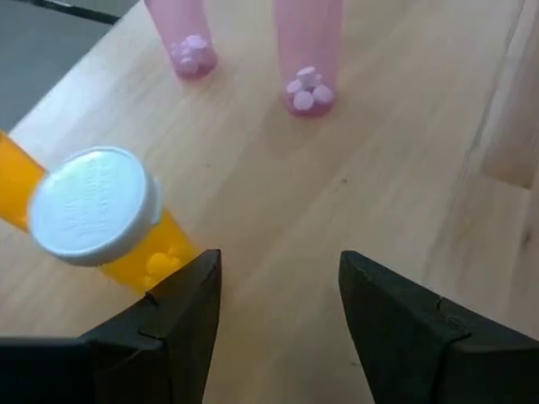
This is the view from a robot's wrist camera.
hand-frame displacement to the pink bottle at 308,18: 0.8 cm right, 7.3 cm up and 4.0 cm forward
